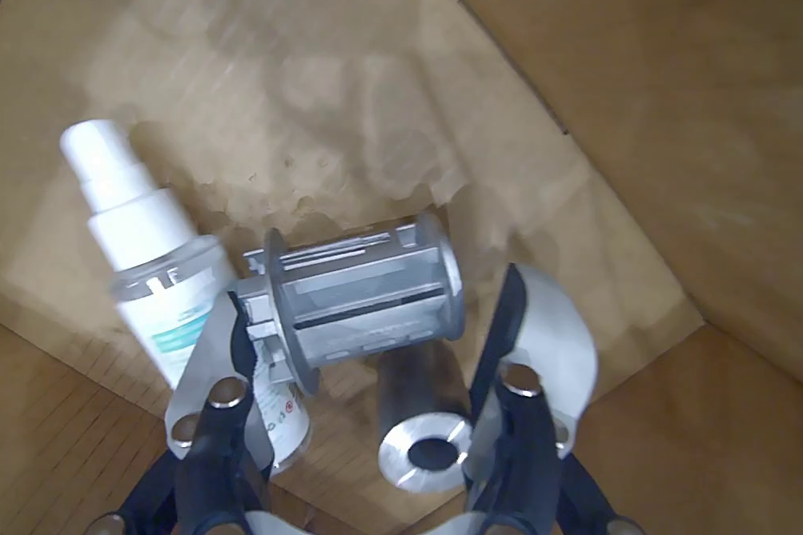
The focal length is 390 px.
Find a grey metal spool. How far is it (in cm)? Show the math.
Pixel: (354, 300)
Opposite edges: (249, 329), (452, 250)
Size in pixels = √((452 - 249)² + (329 - 250)²) = 218 px
True size ≈ 5.9 cm
Distance from the camera = focal length · true size / size in pixels = 390 · 5.9 / 218 = 10.6 cm
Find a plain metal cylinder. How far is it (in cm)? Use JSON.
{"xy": [418, 448], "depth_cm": 12.1}
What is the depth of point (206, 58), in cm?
12.9
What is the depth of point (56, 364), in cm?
17.6
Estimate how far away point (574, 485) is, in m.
0.080
